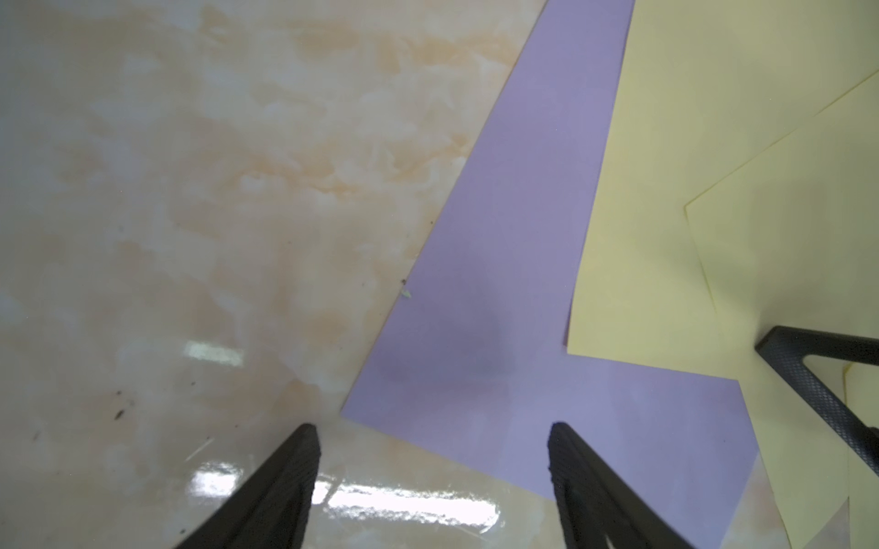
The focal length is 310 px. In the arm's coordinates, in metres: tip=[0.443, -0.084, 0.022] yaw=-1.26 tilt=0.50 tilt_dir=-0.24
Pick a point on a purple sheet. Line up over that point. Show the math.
Purple sheet: pixel (468, 382)
Going straight down, the gripper lands at: (426, 422)
Error right in the picture ≈ 0.015 m
Error up in the picture ≈ 0.012 m
Picture right, in the arm's axes = (cos(yaw), sin(yaw)) = (cos(-1.26), sin(-1.26)) = (0.306, -0.952)
Picture up, in the arm's axes = (-sin(yaw), cos(yaw)) = (0.952, 0.306)
Move = error right * picture right + error up * picture up = 0.015 * (0.306, -0.952) + 0.012 * (0.952, 0.306) = (0.016, -0.011) m
Target = tip + move = (0.443, -0.084) + (0.016, -0.011) = (0.459, -0.095) m
Length of the move = sqrt(0.016^2 + (-0.011)^2) = 0.019 m
Lined up before moving (within 0.02 m)? 0.019 < 0.02, so yes
